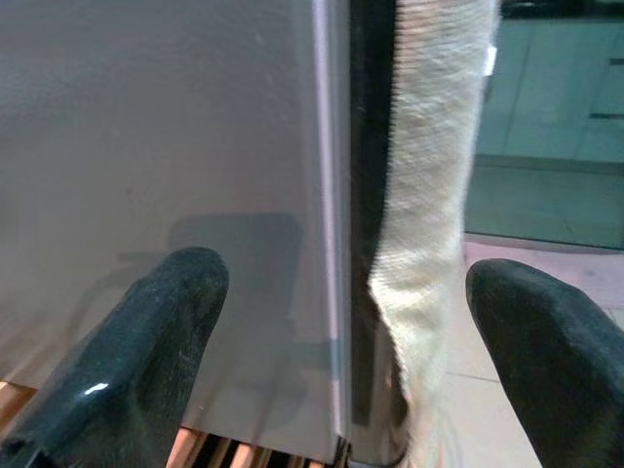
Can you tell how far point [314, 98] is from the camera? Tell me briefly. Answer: Approximately 11.5 cm.
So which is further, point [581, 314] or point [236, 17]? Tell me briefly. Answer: Point [236, 17] lies farther out.
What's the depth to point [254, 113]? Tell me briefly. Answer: Roughly 12.2 cm.
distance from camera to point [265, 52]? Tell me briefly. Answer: 10.9 cm or so.
